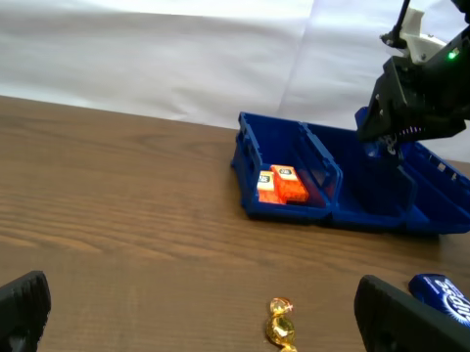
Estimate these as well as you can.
<question>In the direction the gripper is pointing, how far off is the gold candy?</question>
<answer>Approx. 0.116 metres</answer>
<question>What's the left-right separation from the fingertips to the blue pack?</question>
<answer>0.233 metres to the right</answer>
<question>how far ahead along the gripper direction is the blue pack</question>
<answer>Approx. 0.164 metres</answer>
<question>Compute the lateral displacement of the gold candy from the center of the fingertips.</question>
<answer>0.066 metres to the right</answer>
<question>To aim straight at the gold candy, how far up or down in the gripper frame should the gripper travel?</question>
<answer>0.154 metres down</answer>
